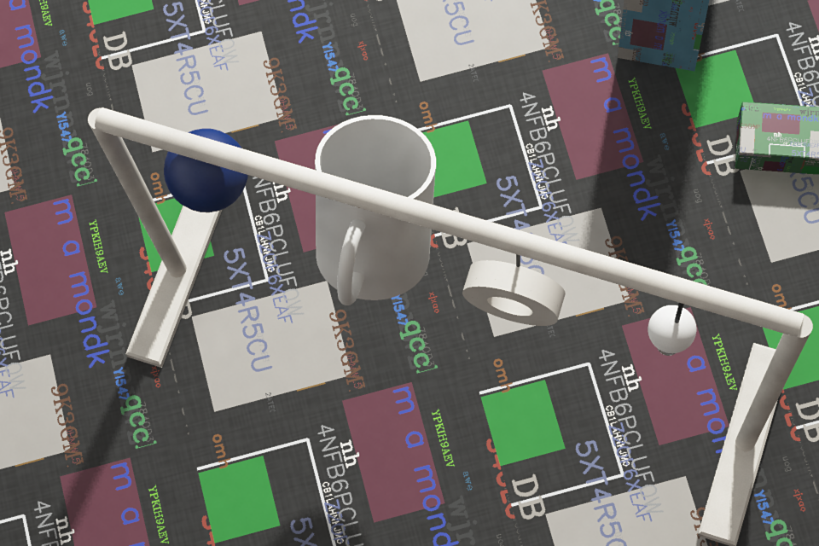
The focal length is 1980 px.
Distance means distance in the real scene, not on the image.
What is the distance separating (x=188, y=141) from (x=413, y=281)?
0.198 meters

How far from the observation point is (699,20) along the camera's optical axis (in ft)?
5.110

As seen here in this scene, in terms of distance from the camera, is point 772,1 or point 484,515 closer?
point 484,515

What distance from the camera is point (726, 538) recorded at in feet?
4.967

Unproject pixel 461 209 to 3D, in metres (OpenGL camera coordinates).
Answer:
(0.043, 0.052, -1.622)

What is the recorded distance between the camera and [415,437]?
1564 millimetres

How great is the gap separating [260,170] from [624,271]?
0.245 metres

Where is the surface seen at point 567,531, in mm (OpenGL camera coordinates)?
(123, -201, -1534)

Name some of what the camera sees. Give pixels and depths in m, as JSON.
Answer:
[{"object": "ball", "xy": [203, 178], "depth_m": 1.305}, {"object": "mug", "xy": [366, 235], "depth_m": 1.326}]

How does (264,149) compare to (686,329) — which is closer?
(686,329)

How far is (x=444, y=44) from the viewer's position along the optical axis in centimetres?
166.9

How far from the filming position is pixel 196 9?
169.1cm

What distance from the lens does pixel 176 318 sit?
1.594 meters

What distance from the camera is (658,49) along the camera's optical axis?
162.3 centimetres

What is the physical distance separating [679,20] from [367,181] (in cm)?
32.4

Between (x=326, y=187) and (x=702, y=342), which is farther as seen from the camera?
(x=702, y=342)

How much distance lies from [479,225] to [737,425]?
0.381m

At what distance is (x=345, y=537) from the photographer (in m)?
1.542
